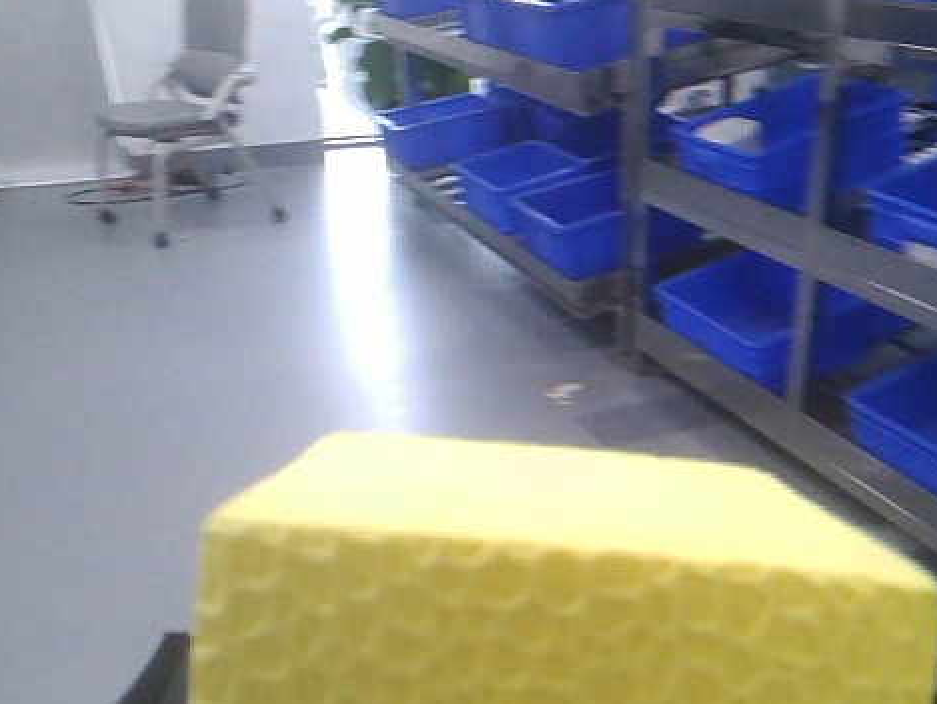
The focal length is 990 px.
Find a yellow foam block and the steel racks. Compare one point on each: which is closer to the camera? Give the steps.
Yellow foam block: pixel (562, 663), depth ≈ 7.5 cm
Steel racks: pixel (812, 321), depth ≈ 188.5 cm
Compare the depths: 7.5 < 188.5
Closer to the camera: yellow foam block
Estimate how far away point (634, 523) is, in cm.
8.1
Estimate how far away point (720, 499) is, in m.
0.09
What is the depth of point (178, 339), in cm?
280.3
